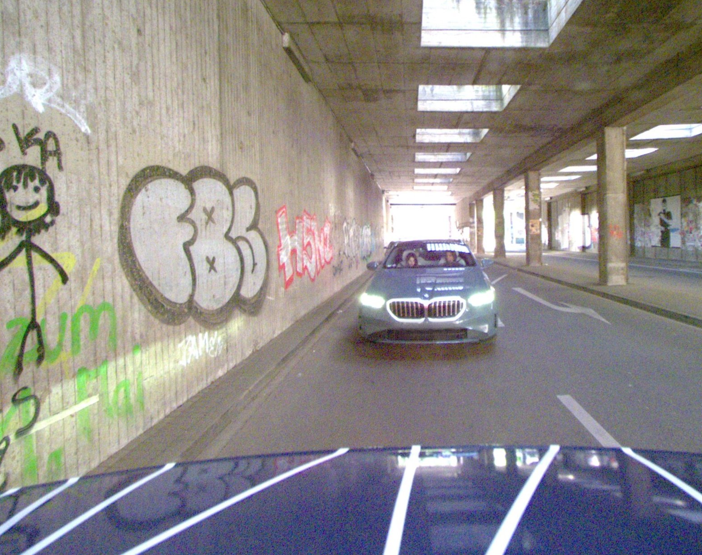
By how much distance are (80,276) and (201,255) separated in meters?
1.50

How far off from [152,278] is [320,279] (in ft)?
19.8

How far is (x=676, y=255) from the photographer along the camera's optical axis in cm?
1837

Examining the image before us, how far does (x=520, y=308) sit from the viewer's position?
342 inches

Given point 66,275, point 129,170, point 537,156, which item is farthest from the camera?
point 537,156

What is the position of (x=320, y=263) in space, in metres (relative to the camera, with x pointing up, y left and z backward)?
(0.36, 0.62, -9.67)

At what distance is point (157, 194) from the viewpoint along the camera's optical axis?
12.2ft

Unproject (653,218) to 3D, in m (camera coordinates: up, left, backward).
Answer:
(3.18, -16.76, -20.07)

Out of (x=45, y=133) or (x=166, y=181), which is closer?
(x=45, y=133)

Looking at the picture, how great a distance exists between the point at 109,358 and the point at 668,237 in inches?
955

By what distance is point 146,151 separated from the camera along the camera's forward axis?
11.6 ft

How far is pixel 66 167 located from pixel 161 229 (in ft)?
3.33

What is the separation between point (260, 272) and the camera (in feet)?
19.5

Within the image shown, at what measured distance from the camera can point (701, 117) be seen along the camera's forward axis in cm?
987

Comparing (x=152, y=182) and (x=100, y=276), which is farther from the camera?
(x=152, y=182)

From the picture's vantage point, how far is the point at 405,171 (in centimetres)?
2041

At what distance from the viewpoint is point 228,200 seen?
5.01 m

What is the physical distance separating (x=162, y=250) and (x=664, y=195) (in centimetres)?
2396

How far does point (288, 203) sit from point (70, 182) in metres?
4.48

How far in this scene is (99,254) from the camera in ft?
10.2

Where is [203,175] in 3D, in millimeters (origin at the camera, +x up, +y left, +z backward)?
(1067, 1472, -4460)

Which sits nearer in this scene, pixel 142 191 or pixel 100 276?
pixel 100 276

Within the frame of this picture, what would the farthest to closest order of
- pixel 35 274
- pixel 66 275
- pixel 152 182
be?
1. pixel 152 182
2. pixel 66 275
3. pixel 35 274
